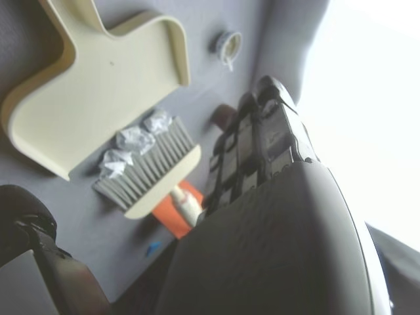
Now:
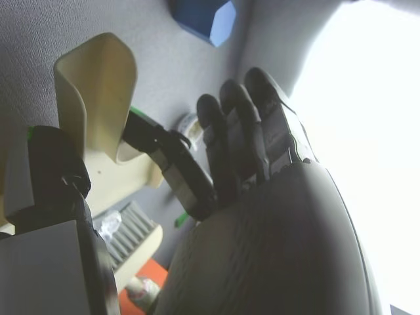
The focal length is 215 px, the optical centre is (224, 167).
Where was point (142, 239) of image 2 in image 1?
[183, 153]
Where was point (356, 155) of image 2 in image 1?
[392, 83]
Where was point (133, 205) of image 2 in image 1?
[177, 119]
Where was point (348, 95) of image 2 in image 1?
[387, 11]
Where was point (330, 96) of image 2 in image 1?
[367, 14]
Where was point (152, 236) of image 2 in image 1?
[191, 154]
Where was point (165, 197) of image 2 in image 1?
[202, 126]
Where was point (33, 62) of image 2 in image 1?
out of view
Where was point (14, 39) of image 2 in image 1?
out of view
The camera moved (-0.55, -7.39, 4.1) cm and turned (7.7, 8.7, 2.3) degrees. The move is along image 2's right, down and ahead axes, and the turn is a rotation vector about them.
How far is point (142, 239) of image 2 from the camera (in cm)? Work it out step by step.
In image 1: (183, 153)
Lens distortion: small
Without the rotation = (183, 153) rotated by (-7.7, -8.7, -2.3) degrees = (148, 184)
Parallax in y = 184 - 239 = -55 px
Pixels from centre = 184 - 167 = 17 px
Depth = (focal length · move down - pixels from centre · move ahead) / parallax = (215 · (-7.39) - 17 · 4.1) / (-55) = (-1588.85 - 69.7) / (-55) = -1658.55 / (-55) = 30.2 cm
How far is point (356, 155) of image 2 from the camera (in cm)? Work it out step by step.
In image 1: (392, 83)
Lens distortion: small
Without the rotation = (392, 83) rotated by (-7.7, -8.7, -2.3) degrees = (337, 116)
Parallax in y = 116 - 155 = -39 px
Pixels from centre = 116 - 167 = -51 px
Depth = (focal length · move down - pixels from centre · move ahead) / parallax = (215 · (-7.39) - (-51) · 4.1) / (-39) = (-1588.85 - (-209.1)) / (-39) = -1379.75 / (-39) = 35.4 cm
